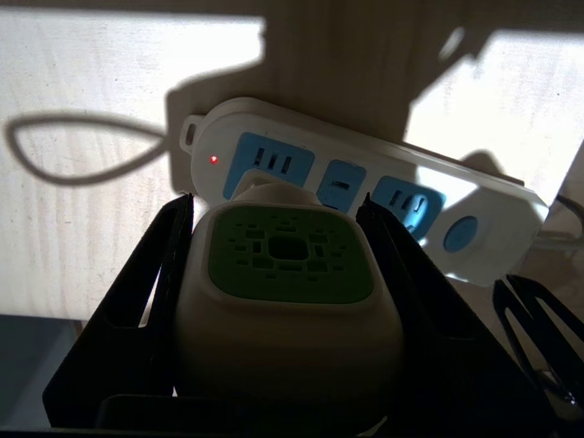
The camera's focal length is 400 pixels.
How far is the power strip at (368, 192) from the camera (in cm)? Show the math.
Real size ~ 18.5 cm
Edges: (181, 136), (532, 242)
Apparent size = sqrt((532 - 181)**2 + (242 - 136)**2) = 367 px
Distance from the camera = focal length * real size / apparent size = 400 * 18.5 / 367 = 20.2 cm
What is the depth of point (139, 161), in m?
0.218
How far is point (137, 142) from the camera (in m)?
0.213
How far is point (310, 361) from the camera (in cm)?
7.6
